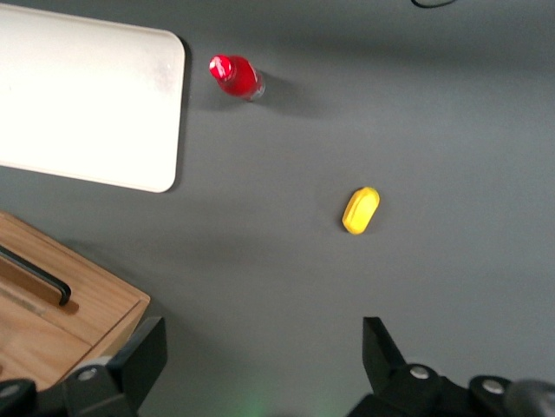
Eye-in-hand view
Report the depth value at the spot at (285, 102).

548 mm from the camera.

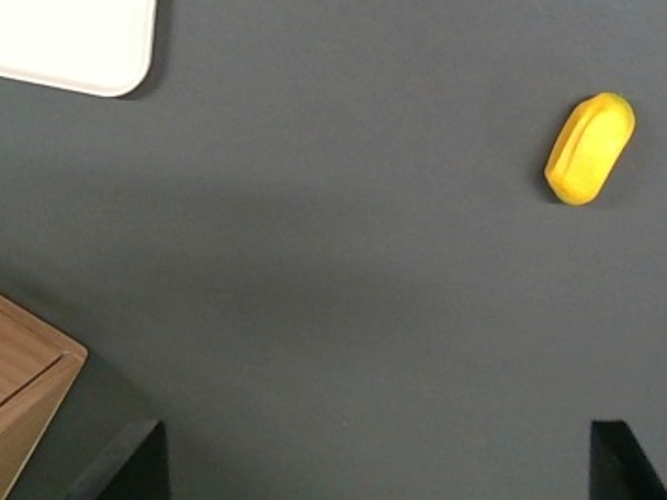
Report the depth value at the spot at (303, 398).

607 mm from the camera.

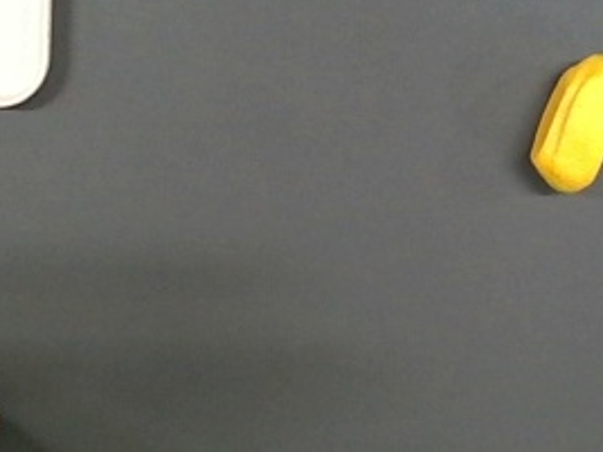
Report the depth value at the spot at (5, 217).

577 mm from the camera.

